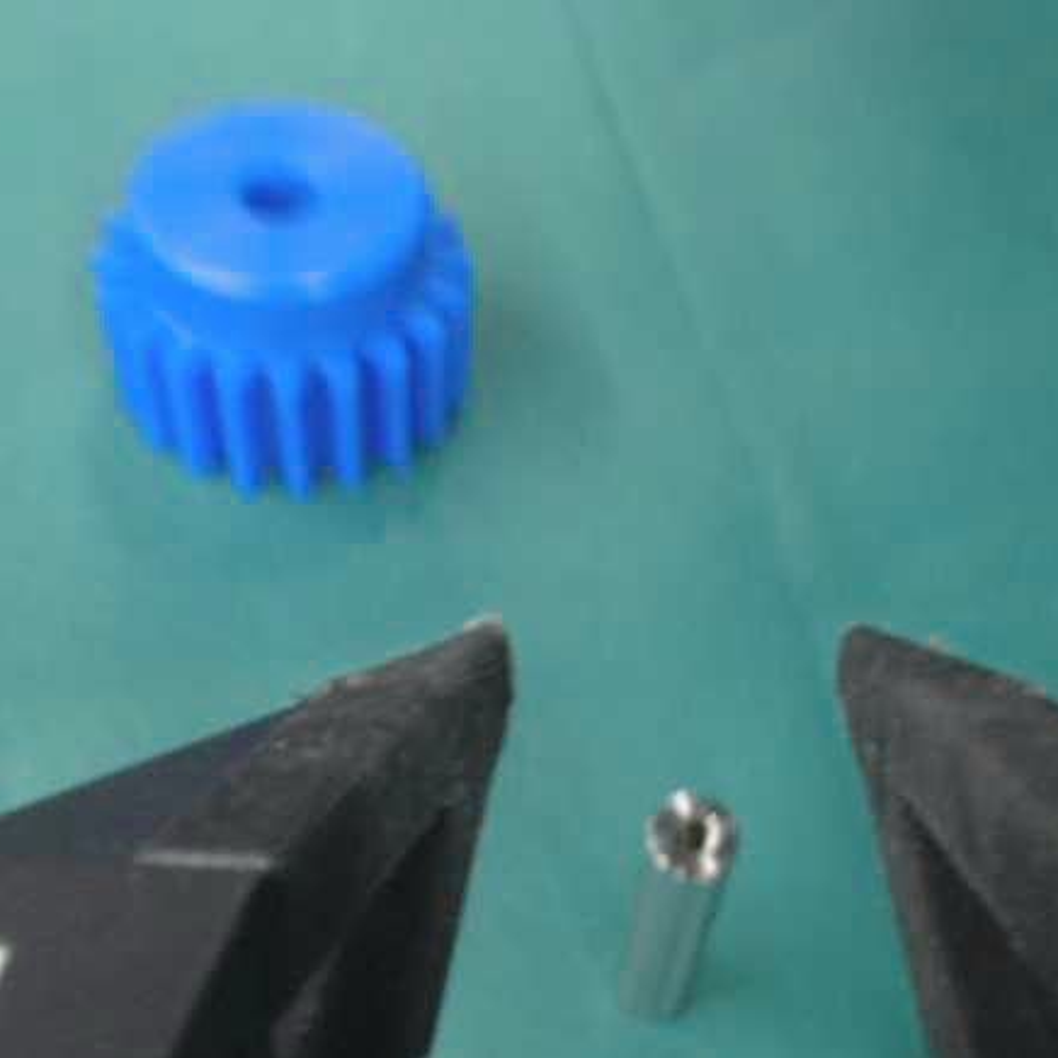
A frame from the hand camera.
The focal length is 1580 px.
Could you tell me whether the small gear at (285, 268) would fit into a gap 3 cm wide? nope
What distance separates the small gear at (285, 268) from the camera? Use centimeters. 25.8
